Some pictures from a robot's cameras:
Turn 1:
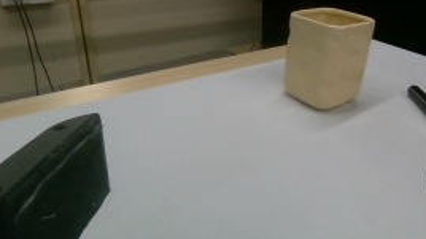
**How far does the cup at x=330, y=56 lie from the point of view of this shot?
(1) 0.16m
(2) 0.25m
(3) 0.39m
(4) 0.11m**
(3)

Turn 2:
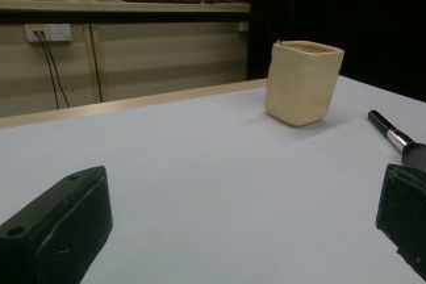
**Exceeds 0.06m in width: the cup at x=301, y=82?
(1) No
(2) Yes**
(2)

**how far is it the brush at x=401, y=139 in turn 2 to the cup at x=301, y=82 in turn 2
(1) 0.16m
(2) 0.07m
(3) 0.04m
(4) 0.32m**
(1)

